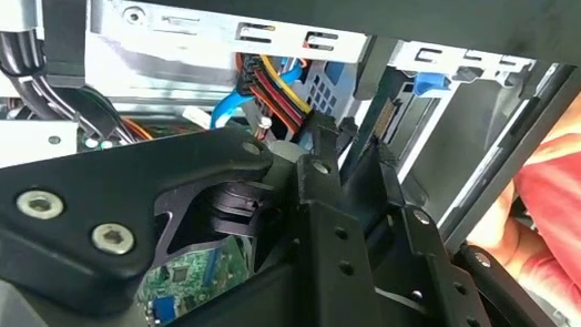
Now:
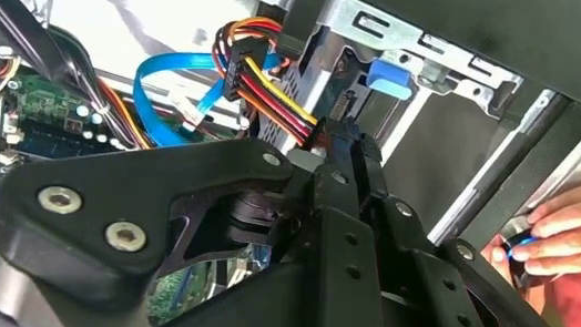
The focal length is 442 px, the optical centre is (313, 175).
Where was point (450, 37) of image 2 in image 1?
[488, 48]
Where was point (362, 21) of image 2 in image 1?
[421, 55]
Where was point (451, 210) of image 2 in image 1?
[480, 167]
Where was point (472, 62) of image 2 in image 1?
[502, 59]
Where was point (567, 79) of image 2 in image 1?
[573, 53]
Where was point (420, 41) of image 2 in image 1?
[464, 56]
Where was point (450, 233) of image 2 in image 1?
[480, 184]
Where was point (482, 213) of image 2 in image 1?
[506, 164]
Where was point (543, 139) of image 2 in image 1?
[553, 100]
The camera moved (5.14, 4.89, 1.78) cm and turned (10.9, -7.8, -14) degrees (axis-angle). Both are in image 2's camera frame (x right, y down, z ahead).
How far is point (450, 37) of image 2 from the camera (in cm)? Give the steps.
Same point in image 1: (488, 48)
Lens distortion: small
With the camera's turn undone = (488, 48) rotated by (-10.9, 7.8, 14) degrees = (573, 184)
Parallax in y = 184 - 37 = 147 px
Pixels from centre = 184 - 175 = 9 px
Depth = (focal length × move down - pixels from centre × move ahead) / parallax = (442 × 4.89 - 9 × 1.78) / 147 = (2161.38 - 16.02) / 147 = 2145.36 / 147 = 14.6 cm
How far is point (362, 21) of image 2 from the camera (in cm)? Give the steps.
Same point in image 1: (421, 55)
Lens distortion: small
With the camera's turn undone = (421, 55) rotated by (-10.9, 7.8, 14) degrees = (500, 175)
Parallax in y = 175 - 21 = 154 px
Pixels from centre = 175 - 175 = 0 px
Depth = (focal length × move down - pixels from centre × move ahead) / parallax = (442 × 4.89 - 0 × 1.78) / 154 = (2161.38 - 0) / 154 = 2161.38 / 154 = 14.0 cm
